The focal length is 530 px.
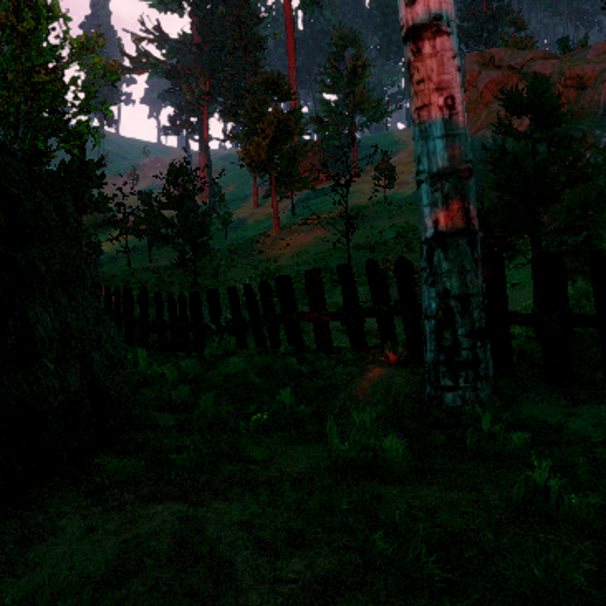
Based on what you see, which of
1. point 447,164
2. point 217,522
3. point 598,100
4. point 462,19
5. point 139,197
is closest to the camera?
point 217,522

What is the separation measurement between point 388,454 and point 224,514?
1.26 metres

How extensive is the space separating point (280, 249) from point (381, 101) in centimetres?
3089

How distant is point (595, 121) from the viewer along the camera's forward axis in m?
25.2

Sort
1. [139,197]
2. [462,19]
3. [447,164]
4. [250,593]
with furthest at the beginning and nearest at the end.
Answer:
[462,19], [139,197], [447,164], [250,593]

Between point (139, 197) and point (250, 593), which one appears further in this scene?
point (139, 197)

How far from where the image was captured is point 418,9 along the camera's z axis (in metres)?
4.86

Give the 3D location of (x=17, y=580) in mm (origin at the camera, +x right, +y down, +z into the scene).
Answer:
(-1575, 1489, 3062)

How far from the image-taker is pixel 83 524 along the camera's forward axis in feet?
11.3

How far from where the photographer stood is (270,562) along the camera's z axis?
299 cm

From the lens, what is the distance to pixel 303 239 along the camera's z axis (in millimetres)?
33432

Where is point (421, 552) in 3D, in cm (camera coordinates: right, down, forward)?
(55, 116, 285)

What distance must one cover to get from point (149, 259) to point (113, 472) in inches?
1679

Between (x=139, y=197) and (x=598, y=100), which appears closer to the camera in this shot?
(x=598, y=100)

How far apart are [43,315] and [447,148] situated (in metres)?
3.94

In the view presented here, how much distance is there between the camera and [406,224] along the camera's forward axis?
3098 cm

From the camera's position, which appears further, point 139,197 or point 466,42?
point 466,42

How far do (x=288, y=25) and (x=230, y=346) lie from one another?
63206 mm

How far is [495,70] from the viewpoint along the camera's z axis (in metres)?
36.8

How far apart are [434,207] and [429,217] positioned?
0.37 ft

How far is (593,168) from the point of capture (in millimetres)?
7063

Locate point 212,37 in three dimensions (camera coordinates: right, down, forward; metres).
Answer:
(-10.52, -31.20, 57.33)

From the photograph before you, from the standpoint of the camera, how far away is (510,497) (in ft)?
11.5
